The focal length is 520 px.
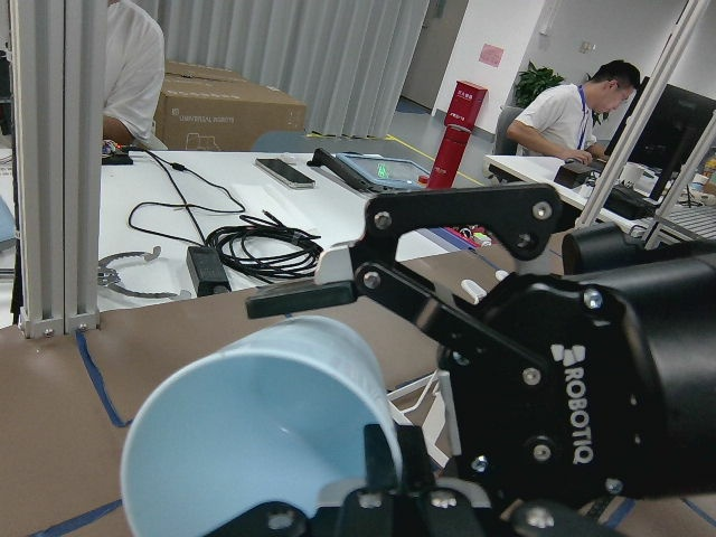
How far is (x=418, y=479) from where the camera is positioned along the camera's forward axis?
126mm

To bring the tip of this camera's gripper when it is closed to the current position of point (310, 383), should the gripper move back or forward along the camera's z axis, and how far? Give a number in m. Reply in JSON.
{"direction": "forward", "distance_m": 0.043}

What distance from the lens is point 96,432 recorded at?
443 mm

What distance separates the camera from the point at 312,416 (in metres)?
0.206

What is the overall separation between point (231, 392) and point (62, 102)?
342 millimetres

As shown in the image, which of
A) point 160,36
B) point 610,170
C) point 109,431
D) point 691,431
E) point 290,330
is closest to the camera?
point 691,431

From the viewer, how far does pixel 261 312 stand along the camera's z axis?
16.7 cm

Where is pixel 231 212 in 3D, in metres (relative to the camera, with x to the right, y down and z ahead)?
(-0.268, -0.114, 1.054)

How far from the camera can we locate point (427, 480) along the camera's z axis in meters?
0.125

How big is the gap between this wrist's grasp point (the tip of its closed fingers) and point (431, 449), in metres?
0.386

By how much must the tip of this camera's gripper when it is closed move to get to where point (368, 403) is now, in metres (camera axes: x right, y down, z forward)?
(-0.010, -0.021, -0.017)

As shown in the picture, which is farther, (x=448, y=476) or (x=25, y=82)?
(x=25, y=82)

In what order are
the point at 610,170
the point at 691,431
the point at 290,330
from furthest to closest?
the point at 610,170 > the point at 290,330 > the point at 691,431

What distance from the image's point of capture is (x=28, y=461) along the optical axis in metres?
0.404

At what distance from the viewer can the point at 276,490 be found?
0.610 ft

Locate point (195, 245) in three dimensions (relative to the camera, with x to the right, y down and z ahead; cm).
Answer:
(-29.2, -3.9, 90.2)

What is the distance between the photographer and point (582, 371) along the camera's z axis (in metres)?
0.160

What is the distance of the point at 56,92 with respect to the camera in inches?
16.00

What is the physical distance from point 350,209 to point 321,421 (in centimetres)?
105.1

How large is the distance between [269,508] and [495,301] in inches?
3.77

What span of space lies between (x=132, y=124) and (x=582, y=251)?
4.938 ft

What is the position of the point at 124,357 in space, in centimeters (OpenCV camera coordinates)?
(-24.1, 9.1, 52.3)

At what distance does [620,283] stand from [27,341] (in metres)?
0.533

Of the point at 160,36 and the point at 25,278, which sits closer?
the point at 25,278

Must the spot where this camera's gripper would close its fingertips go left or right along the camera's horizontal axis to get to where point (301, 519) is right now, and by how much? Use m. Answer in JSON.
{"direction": "left", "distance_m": 0.024}

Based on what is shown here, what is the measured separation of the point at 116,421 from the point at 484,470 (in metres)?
0.392
